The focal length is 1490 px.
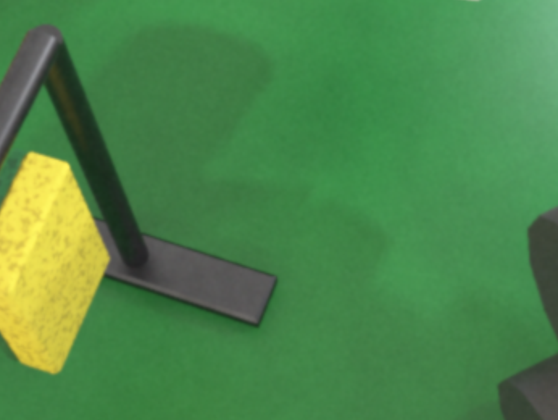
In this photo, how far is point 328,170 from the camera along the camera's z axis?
0.87 metres

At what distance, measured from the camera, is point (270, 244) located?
2.801ft

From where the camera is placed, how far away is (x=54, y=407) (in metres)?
0.82

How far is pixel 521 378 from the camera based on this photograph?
0.66m
